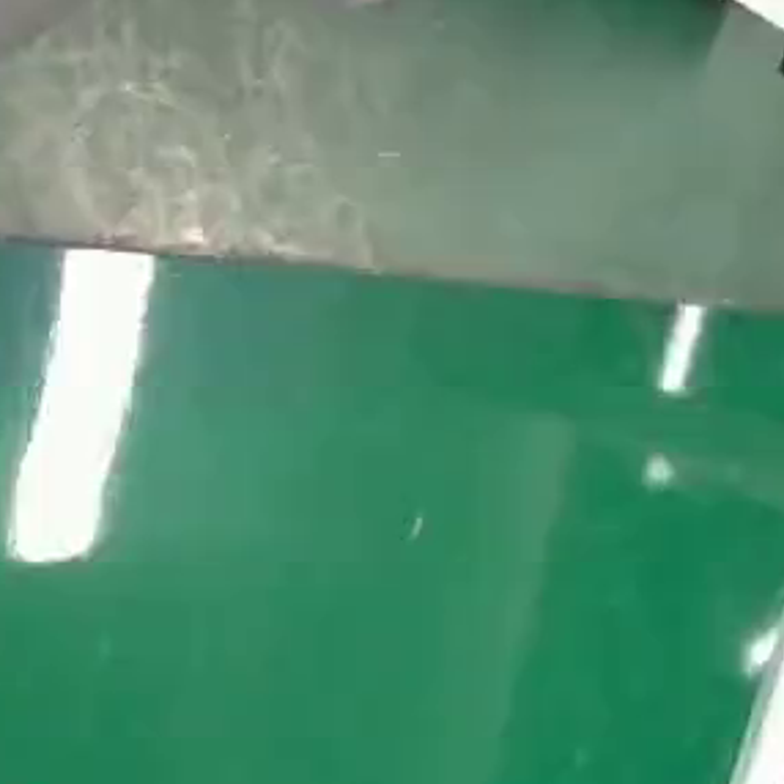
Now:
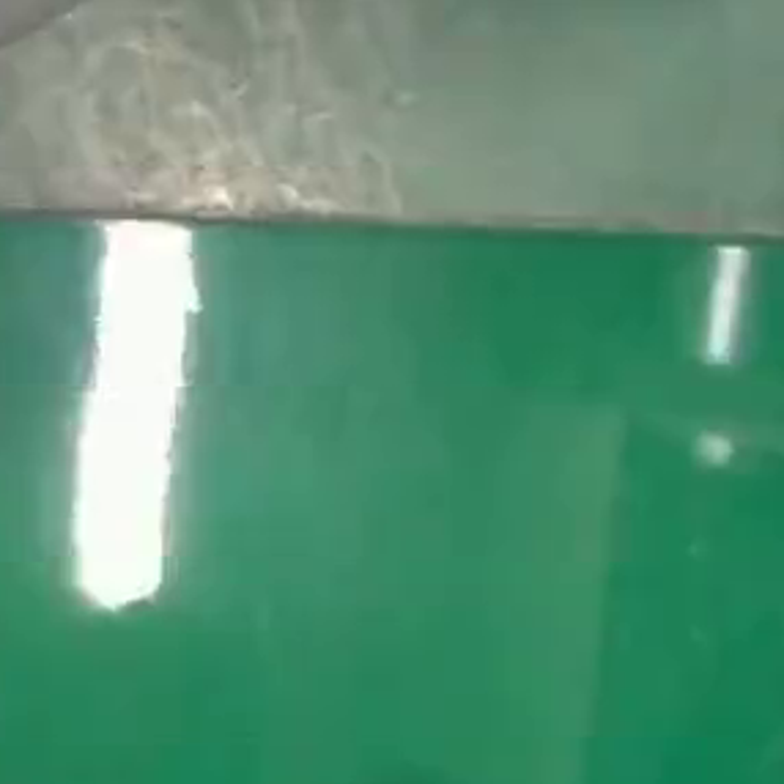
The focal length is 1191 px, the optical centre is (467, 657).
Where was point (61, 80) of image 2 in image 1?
[54, 117]
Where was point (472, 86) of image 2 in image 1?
[450, 148]
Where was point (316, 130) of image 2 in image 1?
[296, 179]
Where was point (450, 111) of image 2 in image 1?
[427, 170]
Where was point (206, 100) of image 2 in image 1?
[192, 145]
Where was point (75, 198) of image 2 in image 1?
[54, 228]
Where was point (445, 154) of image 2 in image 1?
[417, 210]
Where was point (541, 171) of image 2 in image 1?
[508, 232]
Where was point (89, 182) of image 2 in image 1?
[70, 214]
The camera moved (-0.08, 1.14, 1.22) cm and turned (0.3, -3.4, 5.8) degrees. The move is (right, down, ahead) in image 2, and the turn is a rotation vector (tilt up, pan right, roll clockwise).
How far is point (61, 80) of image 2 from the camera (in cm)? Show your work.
Same point in image 1: (54, 117)
Lens distortion: small
Without the rotation = (54, 117) rotated by (-0.3, 3.4, -5.8) degrees = (82, 175)
Shift in y = 175 - 80 = 95 px
Pixels from centre = 175 - 657 = -482 px
Depth = (focal length × move down - pixels from centre × move ahead) / shift = (1191 × 1.14 - (-482) × 1.22) / 95 = (1357.74 - (-588.04)) / 95 = 1945.78 / 95 = 20.5 cm
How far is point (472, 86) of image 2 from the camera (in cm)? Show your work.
Same point in image 1: (450, 148)
Lens distortion: small
Without the rotation = (450, 148) rotated by (-0.3, 3.4, -5.8) degrees = (470, 156)
Shift in y = 156 - 86 = 70 px
Pixels from centre = 156 - 657 = -501 px
Depth = (focal length × move down - pixels from centre × move ahead) / shift = (1191 × 1.14 - (-501) × 1.22) / 70 = (1357.74 - (-611.22)) / 70 = 1968.96 / 70 = 28.1 cm
